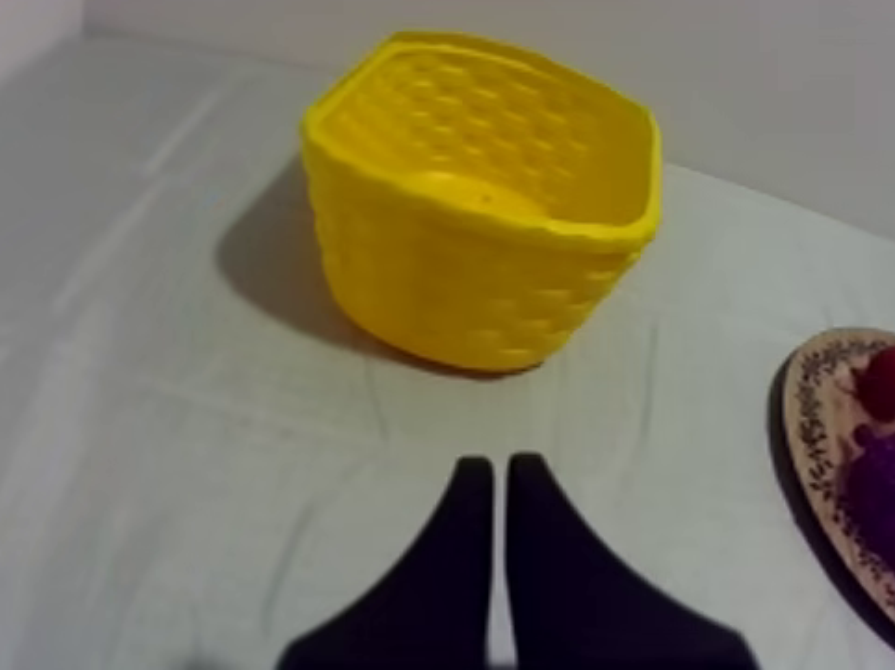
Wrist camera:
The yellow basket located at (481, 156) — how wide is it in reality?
17.3 cm

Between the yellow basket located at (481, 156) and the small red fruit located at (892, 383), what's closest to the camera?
the small red fruit

